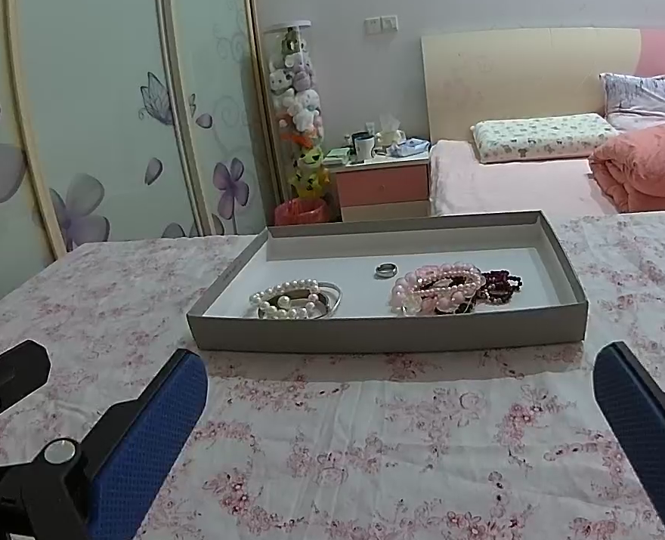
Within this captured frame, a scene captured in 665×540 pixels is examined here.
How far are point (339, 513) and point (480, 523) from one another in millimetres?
75

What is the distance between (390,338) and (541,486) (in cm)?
16.4

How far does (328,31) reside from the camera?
2226 millimetres

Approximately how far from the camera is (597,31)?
6.104ft

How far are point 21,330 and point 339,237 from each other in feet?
1.376

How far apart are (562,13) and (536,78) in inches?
15.73

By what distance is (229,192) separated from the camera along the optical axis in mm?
2070

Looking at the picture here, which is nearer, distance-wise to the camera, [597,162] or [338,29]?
[597,162]

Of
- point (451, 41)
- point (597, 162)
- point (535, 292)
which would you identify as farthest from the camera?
point (451, 41)

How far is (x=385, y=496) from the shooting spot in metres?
0.238

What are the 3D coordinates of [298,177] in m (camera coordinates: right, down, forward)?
(-0.178, -0.470, 2.370)

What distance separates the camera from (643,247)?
42.5 cm

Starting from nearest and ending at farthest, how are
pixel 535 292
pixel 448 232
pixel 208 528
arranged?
pixel 208 528 → pixel 535 292 → pixel 448 232

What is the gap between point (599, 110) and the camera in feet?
6.589

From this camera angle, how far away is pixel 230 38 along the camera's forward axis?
2055 millimetres

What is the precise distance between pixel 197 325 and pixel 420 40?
7.247 feet

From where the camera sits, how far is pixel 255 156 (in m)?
2.374

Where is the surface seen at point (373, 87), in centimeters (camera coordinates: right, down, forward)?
(20.1, -95.4, 230.7)

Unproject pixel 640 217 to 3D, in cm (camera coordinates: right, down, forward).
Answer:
(38.8, -5.8, 49.6)

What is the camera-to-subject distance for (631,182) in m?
1.156

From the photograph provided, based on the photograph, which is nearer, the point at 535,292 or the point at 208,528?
the point at 208,528

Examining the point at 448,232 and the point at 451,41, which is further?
the point at 451,41

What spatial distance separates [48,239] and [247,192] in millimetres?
1329
